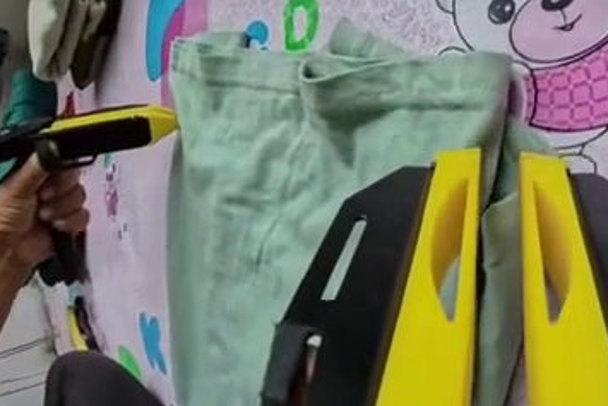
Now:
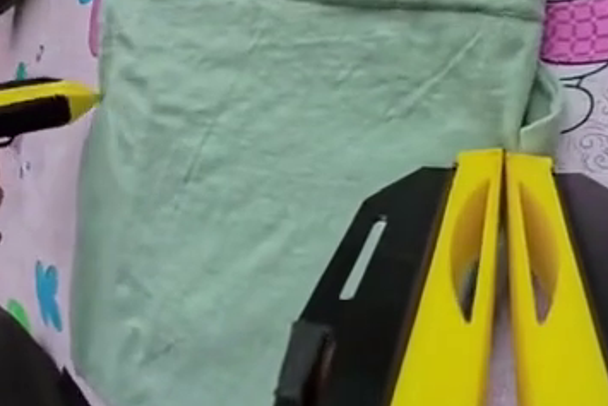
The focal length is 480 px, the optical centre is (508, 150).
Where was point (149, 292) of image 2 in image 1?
[237, 353]
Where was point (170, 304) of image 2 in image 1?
[255, 363]
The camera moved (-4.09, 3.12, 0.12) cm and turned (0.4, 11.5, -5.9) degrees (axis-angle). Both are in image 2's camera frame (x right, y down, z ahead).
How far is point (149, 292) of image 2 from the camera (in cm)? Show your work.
In image 1: (237, 353)
Lens distortion: too large to triangulate
Estimated depth: about 28.1 cm
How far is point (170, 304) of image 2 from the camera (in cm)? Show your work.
In image 1: (255, 363)
Lens distortion: too large to triangulate
Estimated depth: about 27.0 cm
